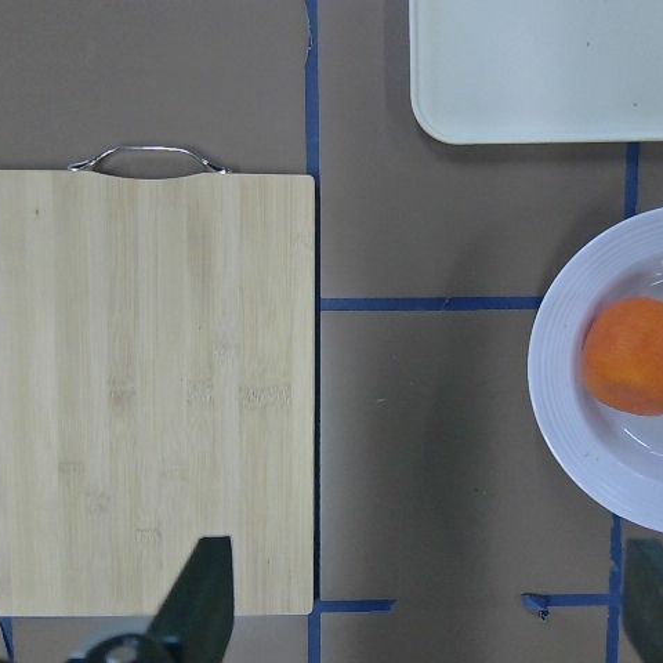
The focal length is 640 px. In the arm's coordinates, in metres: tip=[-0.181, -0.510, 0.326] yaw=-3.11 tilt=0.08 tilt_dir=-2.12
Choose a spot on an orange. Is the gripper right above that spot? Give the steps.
Orange: at (640, 352)
Going straight down, the gripper lands at: (371, 387)
Offset right in the picture ≈ 0.182 m
Offset up in the picture ≈ 0.026 m
Picture right, in the arm's axes = (cos(yaw), sin(yaw)) = (cos(-3.11), sin(-3.11)) = (-1.000, -0.032)
Picture up, in the arm's axes = (-sin(yaw), cos(yaw)) = (0.032, -1.000)
Move = offset right × picture right + offset up × picture up = 0.182 × (-1.000, -0.032) + 0.026 × (0.032, -1.000) = (-0.181, -0.032) m
Target = tip + move = (-0.181, -0.510) + (-0.181, -0.032) = (-0.362, -0.542) m
Length of the move = √((-0.181)² + (-0.032)²) = 0.184 m
Lined up (within 0.02 m)? 0.184 ≥ 0.02, so no
